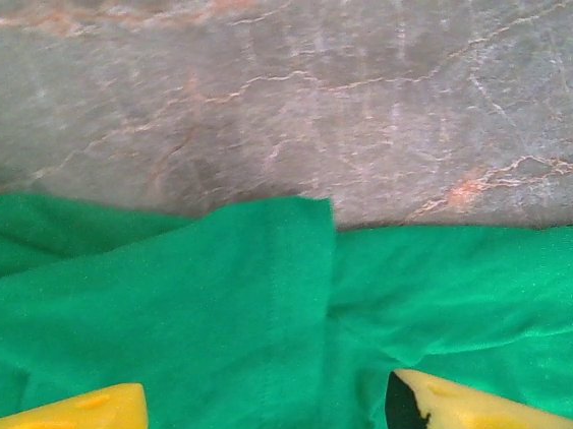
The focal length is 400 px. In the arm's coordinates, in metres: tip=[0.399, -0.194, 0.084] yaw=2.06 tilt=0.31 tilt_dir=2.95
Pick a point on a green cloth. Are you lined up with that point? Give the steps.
Green cloth: pixel (263, 324)
Where the gripper would land: (236, 309)
Error right in the image ≈ 0.010 m
Error up in the image ≈ -0.007 m
Image right, in the arm's axes = (cos(yaw), sin(yaw)) = (cos(2.06), sin(2.06)) = (-0.470, 0.883)
Image up, in the arm's axes = (-sin(yaw), cos(yaw)) = (-0.883, -0.470)
Move = error right · image right + error up · image up = 0.010 · (-0.470, 0.883) + (-0.007) · (-0.883, -0.470) = (0.001, 0.012) m
New position = tip + move = (0.399, -0.194) + (0.001, 0.012) = (0.400, -0.182) m
Length of the move = √(0.001² + 0.012²) = 0.012 m
Lined up (within 0.02 m)? 0.012 < 0.02, so yes
